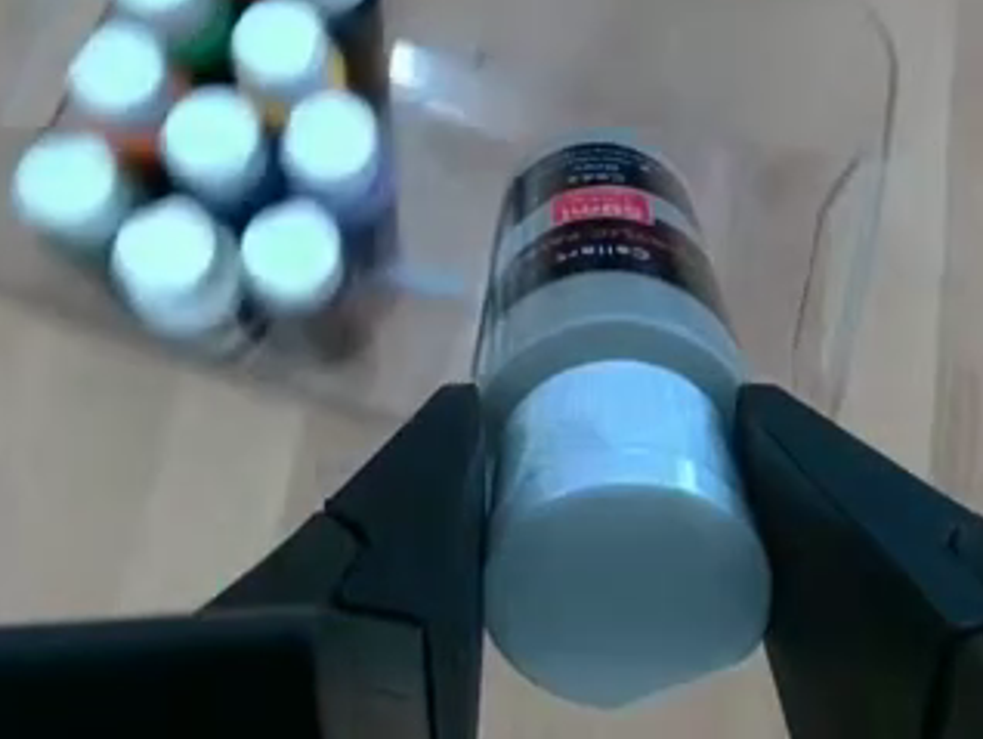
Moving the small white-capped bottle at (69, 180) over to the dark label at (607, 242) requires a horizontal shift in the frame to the right.
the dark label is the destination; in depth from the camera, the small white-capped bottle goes closer
